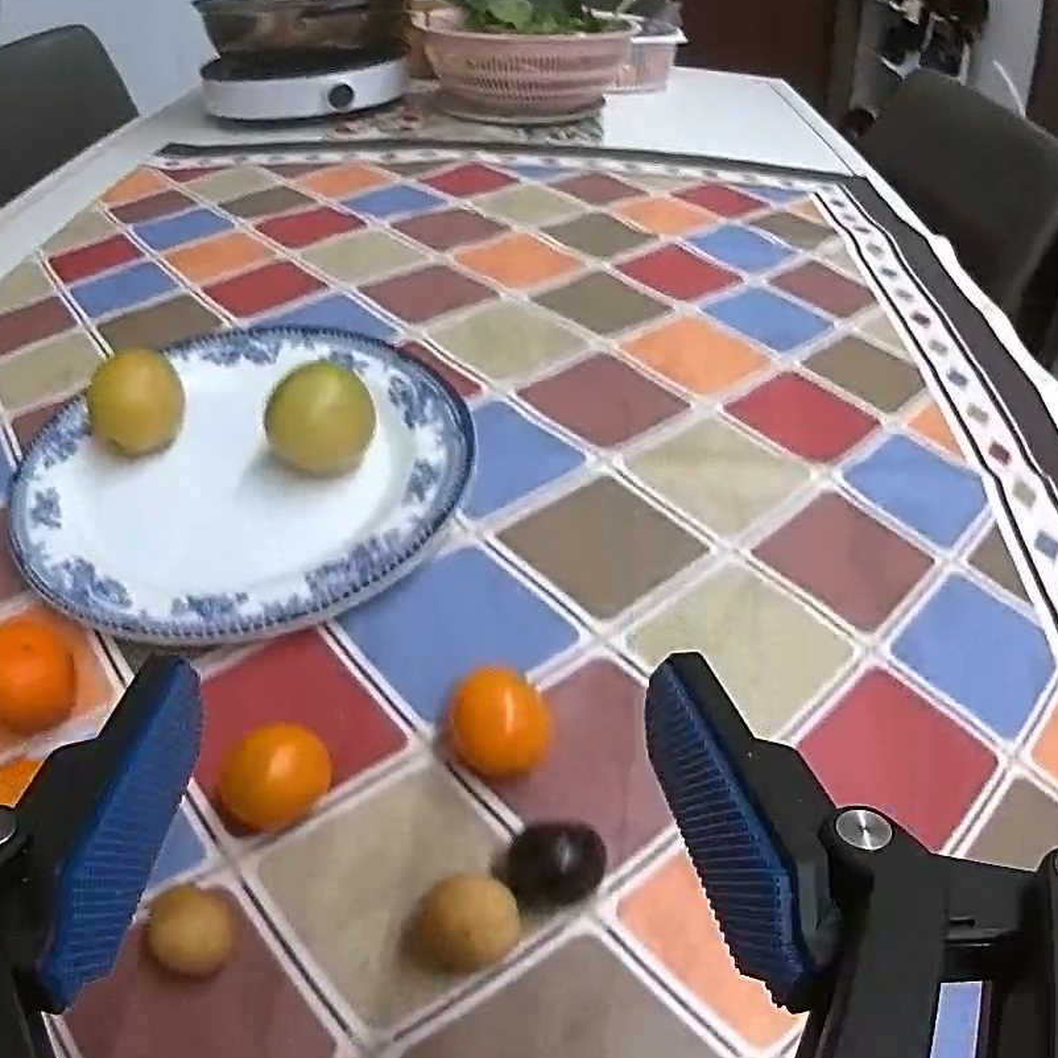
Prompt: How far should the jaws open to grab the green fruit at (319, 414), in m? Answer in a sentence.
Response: The span of the green fruit at (319, 414) from edge to edge is 0.047 metres.

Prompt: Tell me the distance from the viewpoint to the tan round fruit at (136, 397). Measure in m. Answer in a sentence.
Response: The camera sees the tan round fruit at (136, 397) at a depth of 0.361 metres.

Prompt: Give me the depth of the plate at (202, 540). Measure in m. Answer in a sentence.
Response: Relative to the camera, the plate at (202, 540) sits at a depth of 0.335 metres.

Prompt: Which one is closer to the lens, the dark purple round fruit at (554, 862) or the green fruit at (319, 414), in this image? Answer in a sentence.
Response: The nearer to the camera, of the dark purple round fruit at (554, 862) and the green fruit at (319, 414), is the dark purple round fruit.

